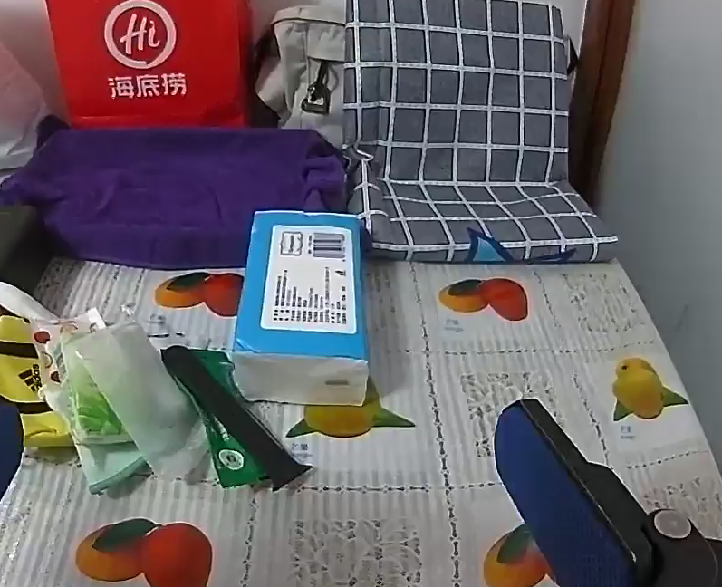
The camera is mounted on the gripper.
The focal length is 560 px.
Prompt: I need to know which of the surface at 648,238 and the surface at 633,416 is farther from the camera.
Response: the surface at 648,238

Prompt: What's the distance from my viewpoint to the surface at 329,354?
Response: 14.2 in

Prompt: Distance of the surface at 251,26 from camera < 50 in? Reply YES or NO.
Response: YES

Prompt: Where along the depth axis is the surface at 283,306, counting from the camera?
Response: 15.1 in

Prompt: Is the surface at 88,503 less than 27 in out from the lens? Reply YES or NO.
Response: YES

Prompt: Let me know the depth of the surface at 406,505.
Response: 13.5 in

